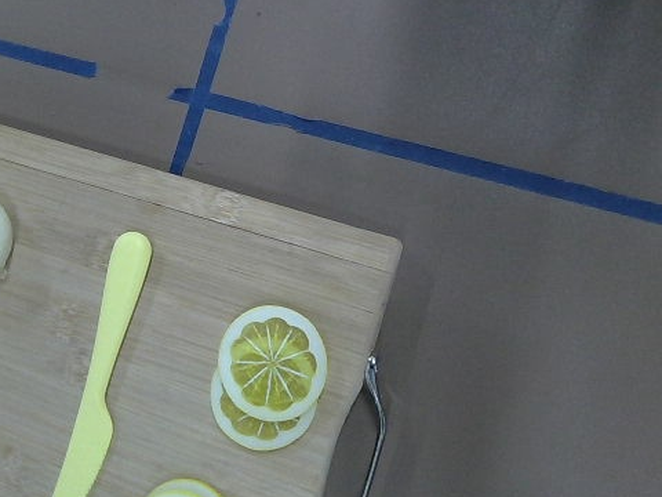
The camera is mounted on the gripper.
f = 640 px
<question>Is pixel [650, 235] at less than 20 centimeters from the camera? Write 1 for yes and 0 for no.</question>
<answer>0</answer>
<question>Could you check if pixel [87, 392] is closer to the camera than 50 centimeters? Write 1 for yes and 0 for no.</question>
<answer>1</answer>
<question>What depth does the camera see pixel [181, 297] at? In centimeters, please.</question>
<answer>35.4</answer>
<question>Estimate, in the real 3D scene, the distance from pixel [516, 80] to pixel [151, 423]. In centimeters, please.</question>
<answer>27.4</answer>
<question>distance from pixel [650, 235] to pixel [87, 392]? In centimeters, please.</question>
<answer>31.4</answer>
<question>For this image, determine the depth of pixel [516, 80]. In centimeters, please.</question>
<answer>34.6</answer>
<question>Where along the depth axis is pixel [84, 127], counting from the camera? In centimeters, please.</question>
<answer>38.8</answer>
